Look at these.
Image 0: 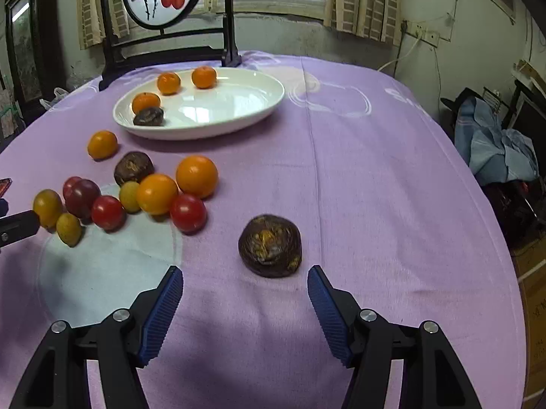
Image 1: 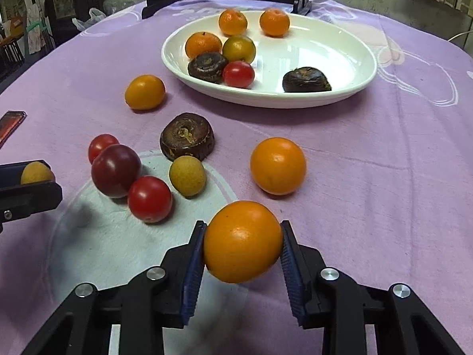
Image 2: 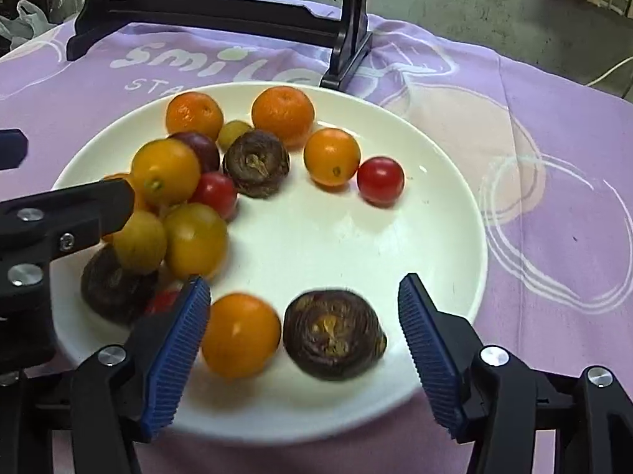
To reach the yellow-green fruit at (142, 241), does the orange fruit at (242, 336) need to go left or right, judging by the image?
Left

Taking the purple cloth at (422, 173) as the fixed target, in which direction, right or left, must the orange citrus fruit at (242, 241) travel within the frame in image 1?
Right

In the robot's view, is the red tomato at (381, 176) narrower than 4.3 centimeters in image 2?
Yep

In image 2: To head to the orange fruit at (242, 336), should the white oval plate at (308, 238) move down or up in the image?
Down

